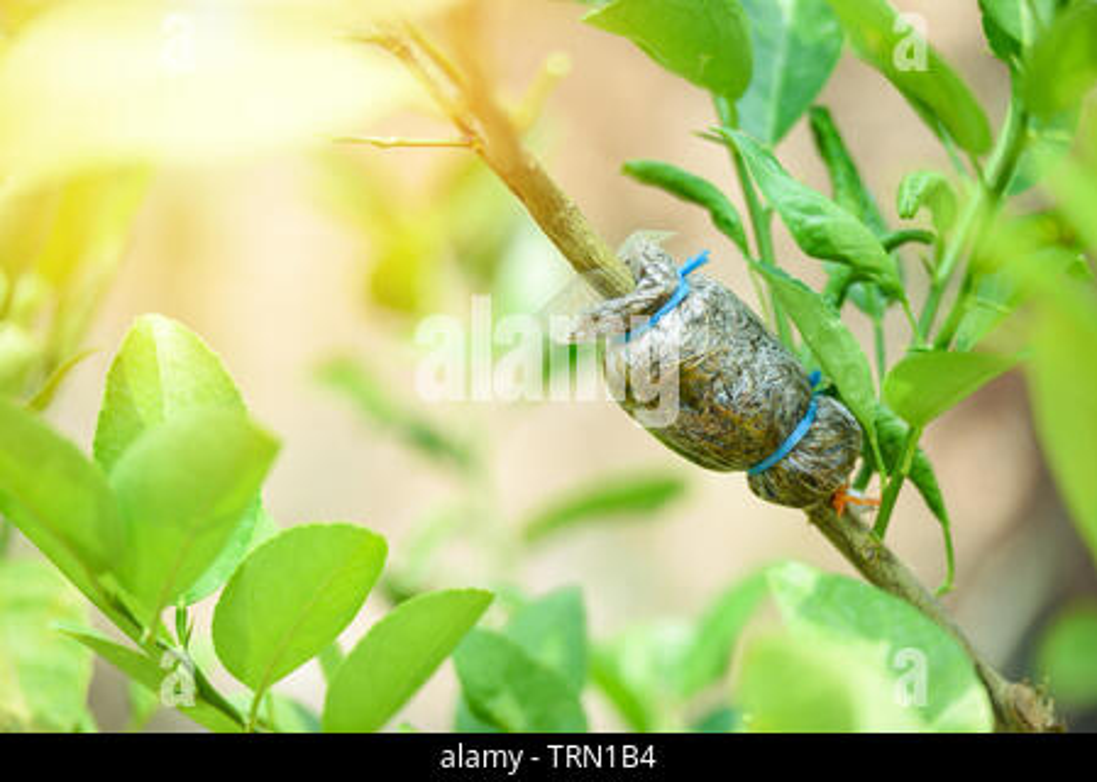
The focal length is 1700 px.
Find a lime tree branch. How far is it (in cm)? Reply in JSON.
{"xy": [619, 282], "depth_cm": 50.3}
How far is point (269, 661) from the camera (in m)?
0.500
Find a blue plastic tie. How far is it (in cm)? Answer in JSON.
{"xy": [795, 431], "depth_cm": 53.0}
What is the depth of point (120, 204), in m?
0.680
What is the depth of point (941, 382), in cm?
47.8
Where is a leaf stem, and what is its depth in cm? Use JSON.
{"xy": [756, 226], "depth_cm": 56.0}
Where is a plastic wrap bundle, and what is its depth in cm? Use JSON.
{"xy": [721, 382], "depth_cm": 51.7}
